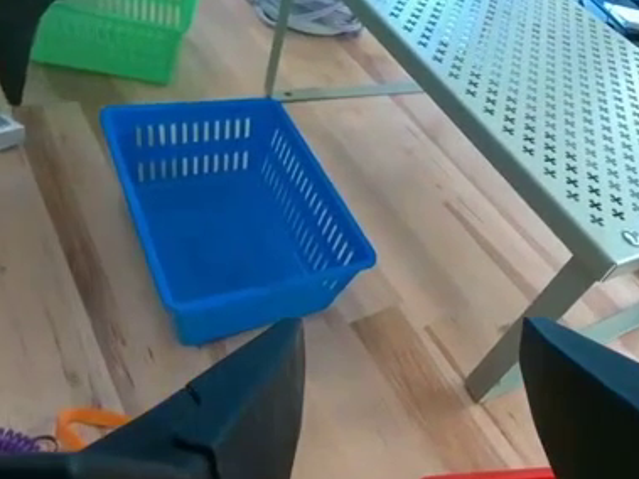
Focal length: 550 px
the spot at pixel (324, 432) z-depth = 0.284 meters.
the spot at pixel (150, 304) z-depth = 0.315 meters.
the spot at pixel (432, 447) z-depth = 0.289 meters.
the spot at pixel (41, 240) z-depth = 0.330 meters.
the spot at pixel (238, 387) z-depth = 0.075 meters.
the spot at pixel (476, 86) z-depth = 0.287 meters.
